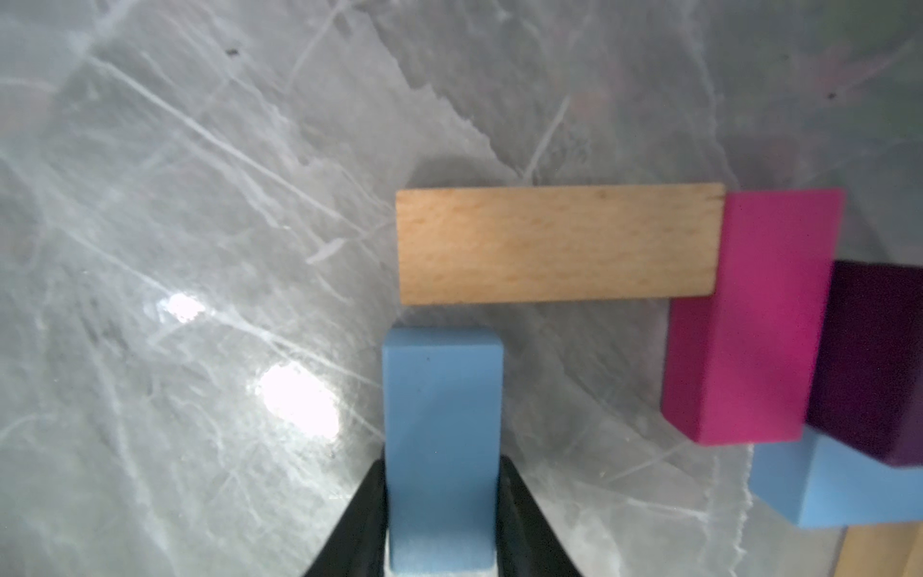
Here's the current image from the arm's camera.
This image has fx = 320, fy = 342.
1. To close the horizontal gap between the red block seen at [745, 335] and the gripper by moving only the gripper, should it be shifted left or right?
Right.
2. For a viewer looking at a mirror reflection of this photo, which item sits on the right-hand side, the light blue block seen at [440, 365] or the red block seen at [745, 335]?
The light blue block.
